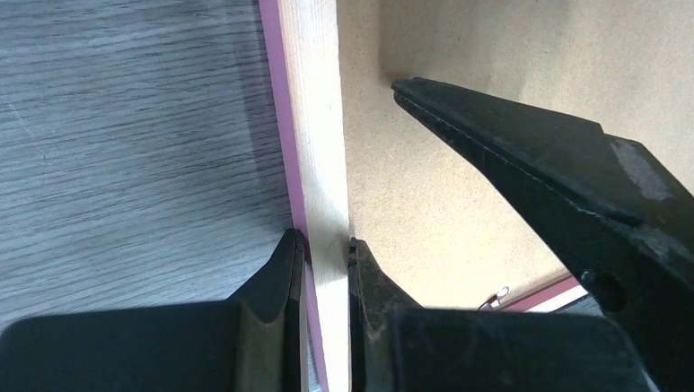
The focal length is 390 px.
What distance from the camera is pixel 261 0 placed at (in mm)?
105

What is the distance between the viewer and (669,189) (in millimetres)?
89

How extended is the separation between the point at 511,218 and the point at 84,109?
0.189 metres

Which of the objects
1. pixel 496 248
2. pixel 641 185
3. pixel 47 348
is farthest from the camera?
pixel 496 248

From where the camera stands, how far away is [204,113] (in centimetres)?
11.5

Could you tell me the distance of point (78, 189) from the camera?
111 mm

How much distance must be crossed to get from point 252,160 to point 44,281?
0.248ft

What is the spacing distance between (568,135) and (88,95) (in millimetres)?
127

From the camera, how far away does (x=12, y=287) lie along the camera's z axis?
11.6cm

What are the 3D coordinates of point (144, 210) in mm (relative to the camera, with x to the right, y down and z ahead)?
(-65, 5, 122)

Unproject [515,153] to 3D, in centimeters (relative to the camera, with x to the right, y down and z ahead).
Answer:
(4.0, -1.0, 9.1)

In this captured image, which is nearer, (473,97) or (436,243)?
(473,97)

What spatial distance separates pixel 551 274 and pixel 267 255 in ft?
0.636

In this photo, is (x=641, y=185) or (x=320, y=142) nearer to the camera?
(x=641, y=185)

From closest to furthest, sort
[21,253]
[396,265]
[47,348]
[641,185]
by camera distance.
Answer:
[47,348] → [641,185] → [21,253] → [396,265]

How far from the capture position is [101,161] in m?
0.109

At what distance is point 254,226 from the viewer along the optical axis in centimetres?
14.4

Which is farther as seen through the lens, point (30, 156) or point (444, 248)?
point (444, 248)

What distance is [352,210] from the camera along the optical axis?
15.3 centimetres

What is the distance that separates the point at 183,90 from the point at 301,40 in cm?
3.6

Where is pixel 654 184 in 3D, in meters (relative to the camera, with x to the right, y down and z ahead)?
(0.070, -0.003, 0.089)

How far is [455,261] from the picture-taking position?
0.654 feet
